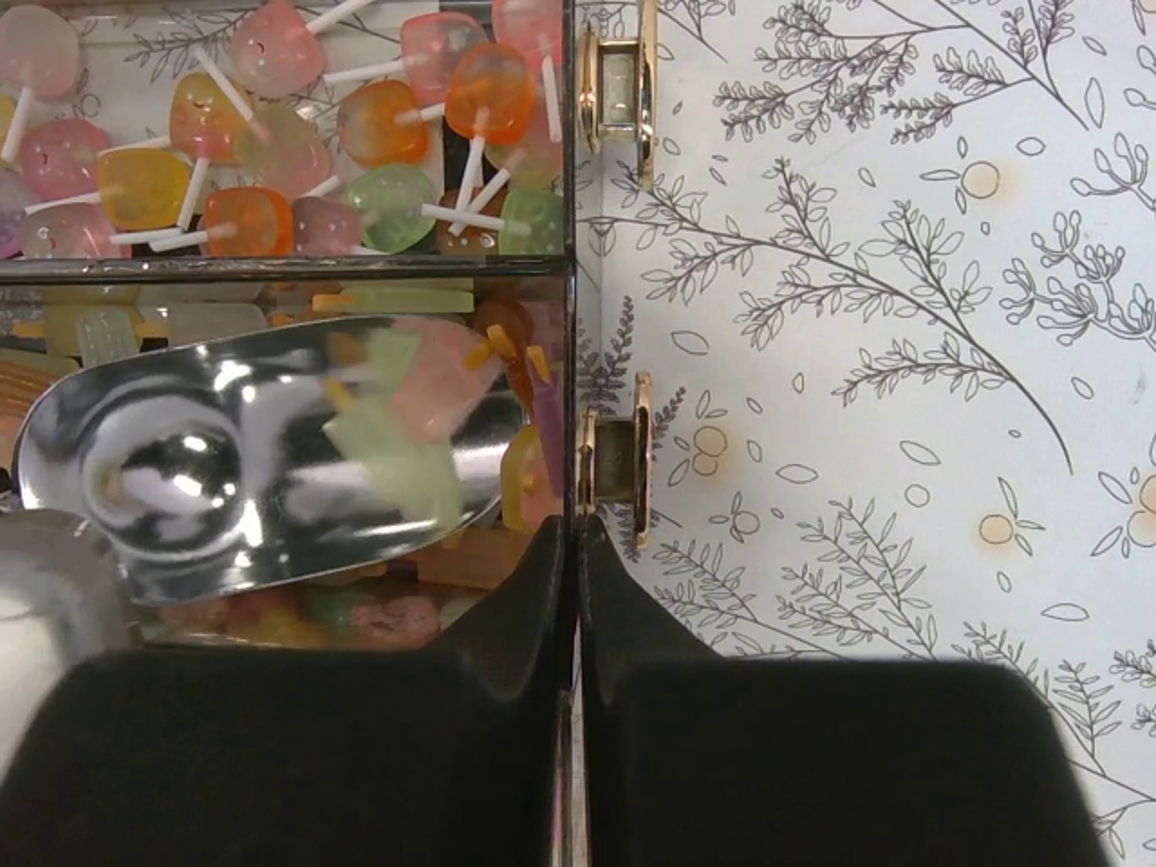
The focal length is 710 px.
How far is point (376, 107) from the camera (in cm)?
17.9
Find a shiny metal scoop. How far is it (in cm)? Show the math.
Position in the image: (194, 452)
Endpoints: (200, 343), (253, 587)
Span in pixels = sqrt((253 - 200)^2 + (587 - 343)^2) = 250 px
Physical span: about 6.0 cm
Distance from the camera = focal length * physical span / span in pixels = 710 * 6.0 / 250 = 17.0 cm
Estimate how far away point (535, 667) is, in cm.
7.4
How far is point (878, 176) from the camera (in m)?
0.178
